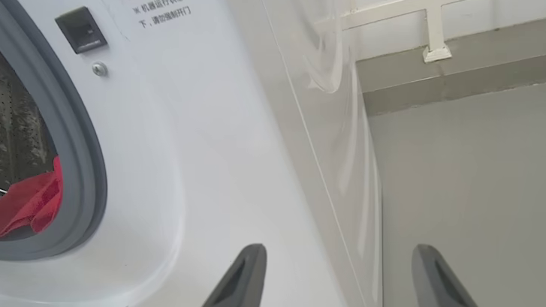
(1) Does the point at column 209, row 39 lie farther from the camera than the point at column 372, row 107? Reply YES or NO.
Solution: NO
(2) Give the depth of the point at column 411, row 133 relative to the camera.
Solution: approx. 83.6 cm
(3) Could you estimate how far the point at column 48, row 285 is from the camera?
Solution: approx. 40.3 cm
